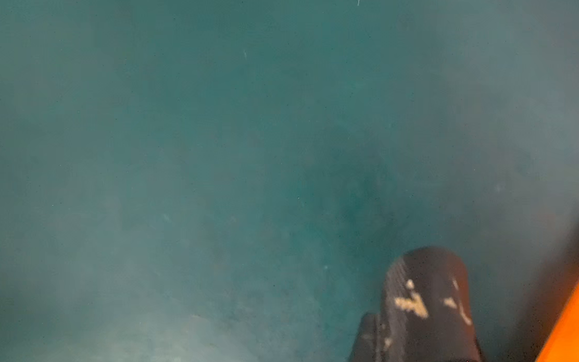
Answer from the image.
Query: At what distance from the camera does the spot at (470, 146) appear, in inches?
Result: About 11.8 inches.
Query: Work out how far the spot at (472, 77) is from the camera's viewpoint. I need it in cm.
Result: About 32.5 centimeters.
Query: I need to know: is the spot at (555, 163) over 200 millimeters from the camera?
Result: Yep.
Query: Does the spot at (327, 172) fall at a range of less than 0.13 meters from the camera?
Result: Nope.
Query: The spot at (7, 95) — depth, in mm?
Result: About 308 millimeters.
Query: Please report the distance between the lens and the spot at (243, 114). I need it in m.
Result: About 0.306 meters.
